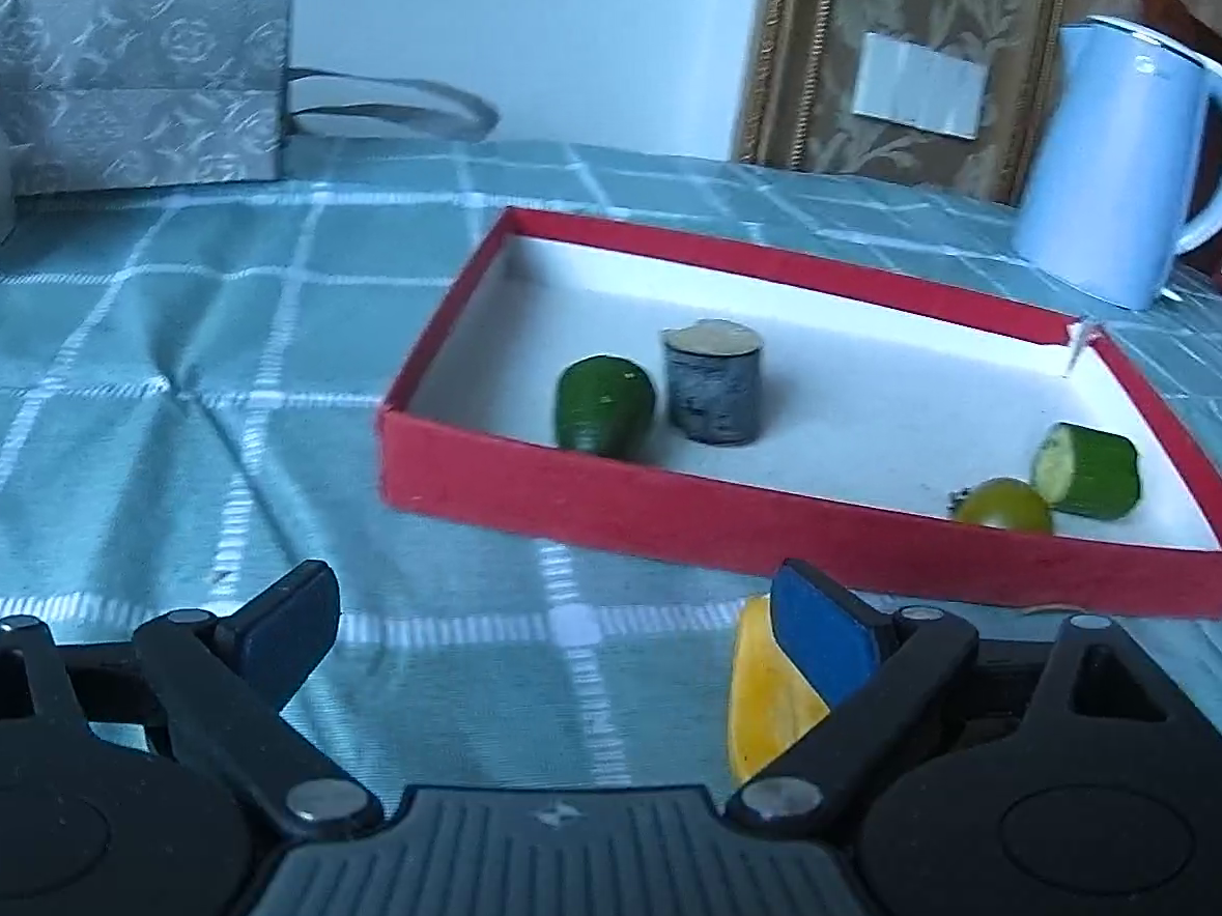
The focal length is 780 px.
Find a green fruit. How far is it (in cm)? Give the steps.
Position in the image: (602, 406)
Endpoints: (555, 400), (653, 412)
Size in pixels = sqrt((653 - 555)**2 + (412 - 400)**2) = 99 px
True size ~ 3.1 cm
Depth = focal length * true size / size in pixels = 780 * 3.1 / 99 = 24.4 cm
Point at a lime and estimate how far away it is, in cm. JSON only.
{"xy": [1003, 506], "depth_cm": 21.0}
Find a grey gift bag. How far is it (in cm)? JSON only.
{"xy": [130, 89], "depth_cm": 39.7}
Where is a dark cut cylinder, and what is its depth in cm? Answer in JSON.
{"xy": [711, 382], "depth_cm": 25.7}
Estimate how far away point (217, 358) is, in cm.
27.8
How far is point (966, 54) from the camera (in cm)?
72.5
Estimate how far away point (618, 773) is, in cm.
15.8
